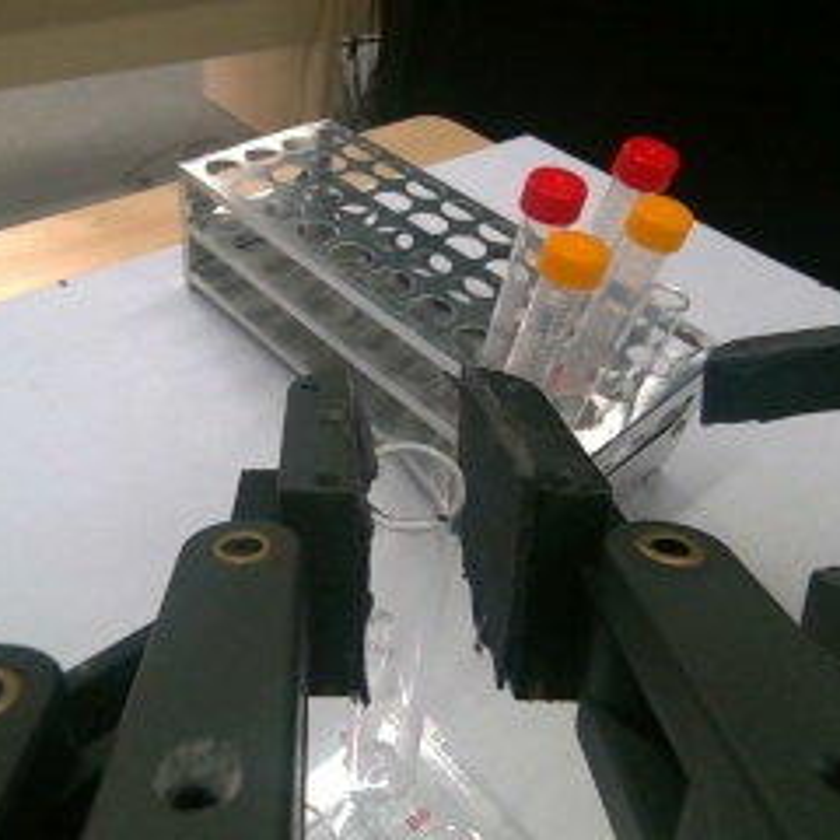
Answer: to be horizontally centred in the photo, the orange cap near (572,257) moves left.
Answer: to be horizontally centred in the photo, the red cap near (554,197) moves left.
